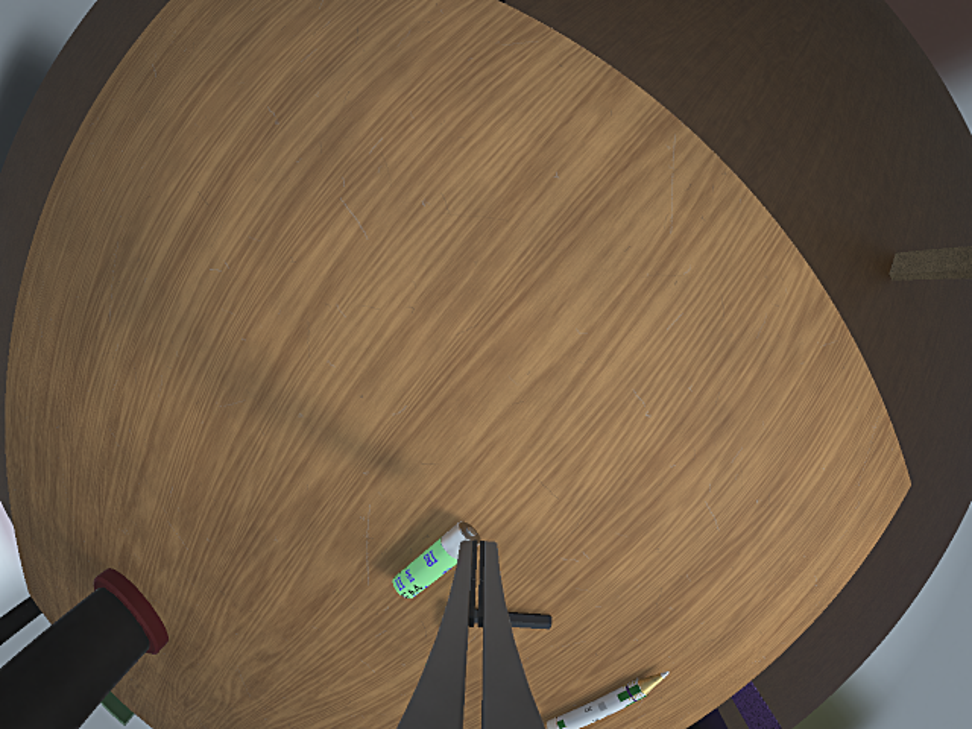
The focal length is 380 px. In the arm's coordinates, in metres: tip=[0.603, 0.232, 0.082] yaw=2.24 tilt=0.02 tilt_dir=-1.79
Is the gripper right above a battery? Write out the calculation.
Battery: pixel (433, 561)
Where the gripper would land: (480, 506)
Offset right in the image ≈ -0.020 m
Offset up in the image ≈ -0.024 m
Image right, in the arm's axes = (cos(yaw), sin(yaw)) = (cos(2.24), sin(2.24)) = (-0.620, 0.784)
Image up, in the arm's axes = (-sin(yaw), cos(yaw)) = (-0.784, -0.620)
Move = offset right × image right + offset up × image up = -0.020 × (-0.620, 0.784) + (-0.024) × (-0.784, -0.620) = (0.031, -0.001) m
Goal = tip + move = (0.603, 0.232) + (0.031, -0.001) = (0.634, 0.231) m
Length of the move = √(0.031² + (-0.001)²) = 0.031 m
Lined up (within 0.02 m)? 0.031 ≥ 0.02, so no
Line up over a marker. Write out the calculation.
Marker: pixel (606, 703)
Where the gripper would land: (480, 506)
Offset right in the image ≈ 0.091 m
Offset up in the image ≈ -0.161 m
Image right, in the arm's axes = (cos(yaw), sin(yaw)) = (cos(2.24), sin(2.24)) = (-0.620, 0.784)
Image up, in the arm's axes = (-sin(yaw), cos(yaw)) = (-0.784, -0.620)
Move = offset right × image right + offset up × image up = 0.091 × (-0.620, 0.784) + (-0.161) × (-0.784, -0.620) = (0.070, 0.171) m
Goal = tip + move = (0.603, 0.232) + (0.070, 0.171) = (0.673, 0.403) m
Length of the move = √(0.070² + 0.171²) = 0.185 m
Lined up already (within 0.02 m)? 0.185 ≥ 0.02, so no
